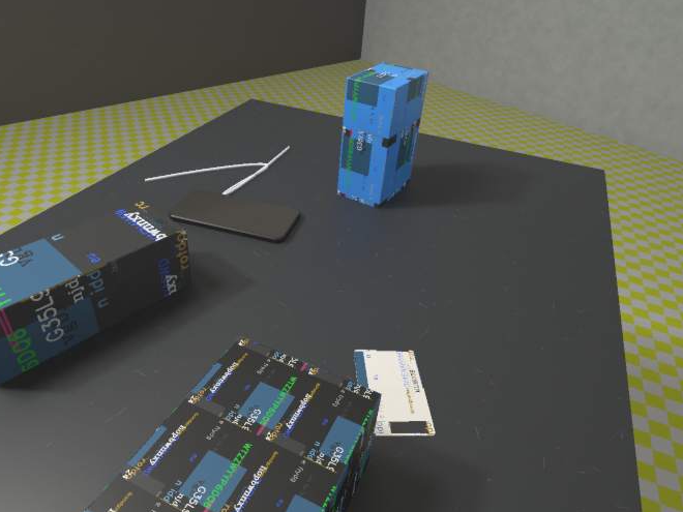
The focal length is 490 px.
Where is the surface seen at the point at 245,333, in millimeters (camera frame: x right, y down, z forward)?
(-87, 70, 439)

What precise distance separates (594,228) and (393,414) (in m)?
0.418

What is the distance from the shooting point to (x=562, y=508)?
0.333 meters

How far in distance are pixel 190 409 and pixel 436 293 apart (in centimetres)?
29.6

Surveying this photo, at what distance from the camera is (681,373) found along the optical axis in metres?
1.495

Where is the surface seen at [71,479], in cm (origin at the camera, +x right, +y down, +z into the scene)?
(-17.9, 14.8, 31.7)

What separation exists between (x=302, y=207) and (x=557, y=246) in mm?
315

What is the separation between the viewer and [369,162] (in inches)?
24.16

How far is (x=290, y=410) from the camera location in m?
0.288

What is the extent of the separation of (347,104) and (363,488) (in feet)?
1.405

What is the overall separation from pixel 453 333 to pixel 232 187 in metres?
0.355

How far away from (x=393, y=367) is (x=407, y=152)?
1.101ft

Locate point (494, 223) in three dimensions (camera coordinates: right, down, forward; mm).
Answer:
(194, -41, 632)

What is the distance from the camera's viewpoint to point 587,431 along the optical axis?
38.5 cm

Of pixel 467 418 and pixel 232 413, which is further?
pixel 467 418

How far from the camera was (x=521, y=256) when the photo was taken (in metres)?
0.577

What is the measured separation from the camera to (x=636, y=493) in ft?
1.137

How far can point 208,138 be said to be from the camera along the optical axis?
789mm

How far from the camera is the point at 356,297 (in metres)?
0.493
